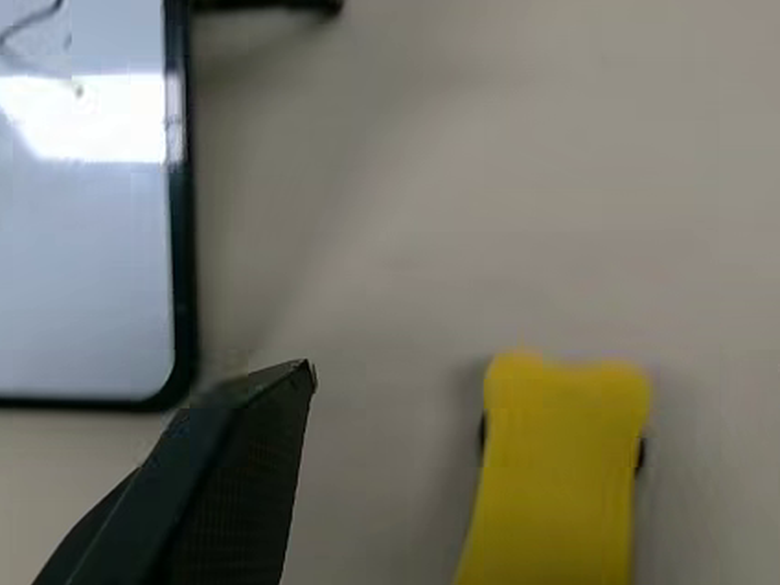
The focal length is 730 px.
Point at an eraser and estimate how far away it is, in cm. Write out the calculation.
Pixel: (552, 539)
Opposite edges: (468, 535), (633, 551)
Apparent size = √((633 − 468)² + (551 − 535)²) = 166 px
Actual size ≈ 3.5 cm
Depth = focal length × actual size / apparent size = 730 × 3.5 / 166 = 15.4 cm
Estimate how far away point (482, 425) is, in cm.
17.2
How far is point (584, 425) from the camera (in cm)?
15.9
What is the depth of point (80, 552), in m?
0.06
